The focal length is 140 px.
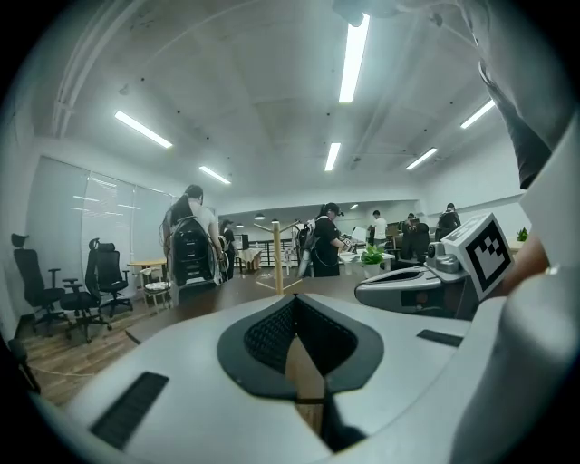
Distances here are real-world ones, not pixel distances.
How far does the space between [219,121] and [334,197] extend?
4.236 m

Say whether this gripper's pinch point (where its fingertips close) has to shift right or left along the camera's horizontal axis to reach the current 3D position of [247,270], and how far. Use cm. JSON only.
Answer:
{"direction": "left", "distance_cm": 153.3}

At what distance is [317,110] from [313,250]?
9.732 feet

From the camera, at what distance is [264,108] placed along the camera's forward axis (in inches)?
91.80

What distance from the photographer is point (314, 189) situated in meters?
4.929

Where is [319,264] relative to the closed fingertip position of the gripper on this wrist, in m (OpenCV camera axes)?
(0.339, 0.417, 1.629)

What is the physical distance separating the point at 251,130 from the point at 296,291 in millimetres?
3754

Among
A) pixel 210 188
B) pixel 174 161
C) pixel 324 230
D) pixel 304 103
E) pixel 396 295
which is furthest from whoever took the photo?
pixel 210 188

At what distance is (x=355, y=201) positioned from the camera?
4.779 meters

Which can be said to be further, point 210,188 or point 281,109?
point 210,188

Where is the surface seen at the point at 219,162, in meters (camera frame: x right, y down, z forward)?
(-2.419, -2.177, 3.963)

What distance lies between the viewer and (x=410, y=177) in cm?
437.4

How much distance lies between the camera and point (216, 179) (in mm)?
4785

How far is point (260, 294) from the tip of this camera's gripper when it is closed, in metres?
0.648

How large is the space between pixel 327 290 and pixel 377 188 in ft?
17.613

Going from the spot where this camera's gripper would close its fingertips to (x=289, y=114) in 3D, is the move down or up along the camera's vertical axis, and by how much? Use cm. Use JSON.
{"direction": "up", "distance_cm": 261.9}

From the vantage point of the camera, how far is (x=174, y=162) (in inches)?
114.70

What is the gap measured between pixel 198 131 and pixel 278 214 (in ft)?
13.503

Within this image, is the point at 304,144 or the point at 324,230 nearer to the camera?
the point at 324,230

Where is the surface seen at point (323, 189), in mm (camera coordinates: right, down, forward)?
(1151, -1429, 4899)

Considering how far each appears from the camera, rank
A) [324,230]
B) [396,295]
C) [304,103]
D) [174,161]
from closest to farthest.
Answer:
[396,295], [324,230], [304,103], [174,161]

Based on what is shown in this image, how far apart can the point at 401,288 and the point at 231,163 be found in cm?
524.8

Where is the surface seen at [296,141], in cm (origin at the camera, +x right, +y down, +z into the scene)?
(11.1, -247.2, 352.4)

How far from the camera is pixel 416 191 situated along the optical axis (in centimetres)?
434.2

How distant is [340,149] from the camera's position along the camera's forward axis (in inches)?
150.02

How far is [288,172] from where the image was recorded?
498.4 cm
